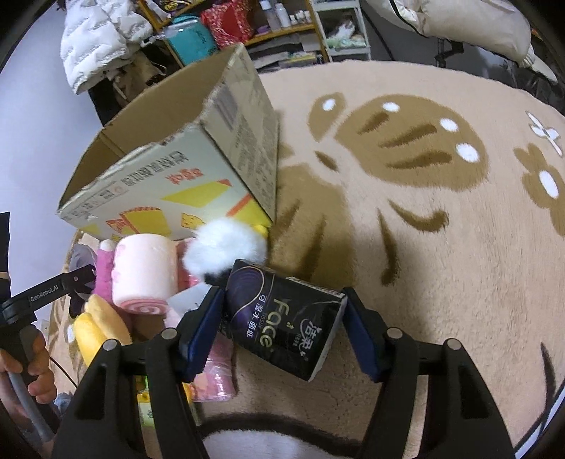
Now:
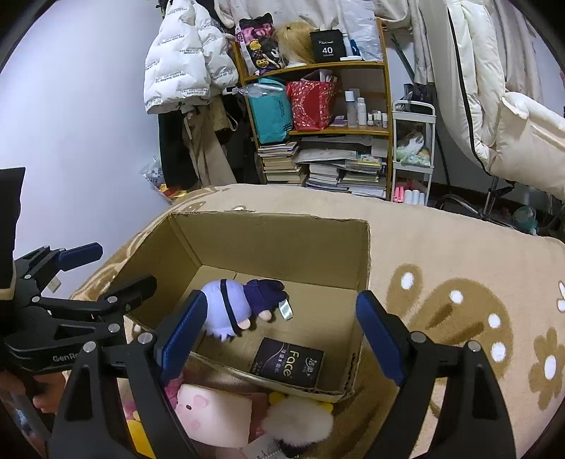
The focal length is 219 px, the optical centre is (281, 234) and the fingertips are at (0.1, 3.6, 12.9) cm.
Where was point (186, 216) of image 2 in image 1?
[110, 125]
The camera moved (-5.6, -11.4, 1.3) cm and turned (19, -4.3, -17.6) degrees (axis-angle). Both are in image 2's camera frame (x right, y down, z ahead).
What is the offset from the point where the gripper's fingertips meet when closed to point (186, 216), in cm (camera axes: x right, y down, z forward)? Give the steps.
Same point in image 1: (110, 125)
Lens distortion: too large to triangulate
Depth ≈ 25.7 cm
Right of the camera ≈ -12.0 cm
Down from the camera ≈ -2.3 cm
Offset = (right, down, depth) - fingertips = (-12.0, -2.3, 25.7) - (0.1, 3.6, 12.9) = (-12.1, -5.9, 12.8) cm
Would the fingertips close on that exact spot? no
